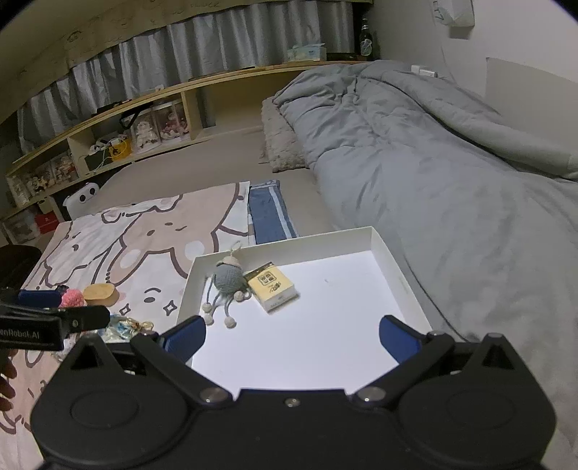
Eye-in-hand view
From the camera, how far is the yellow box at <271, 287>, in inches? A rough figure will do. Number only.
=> 16
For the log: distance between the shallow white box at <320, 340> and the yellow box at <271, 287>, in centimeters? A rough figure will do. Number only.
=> 11
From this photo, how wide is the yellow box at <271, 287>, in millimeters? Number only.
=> 55
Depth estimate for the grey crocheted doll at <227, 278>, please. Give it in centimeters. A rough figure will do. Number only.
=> 41
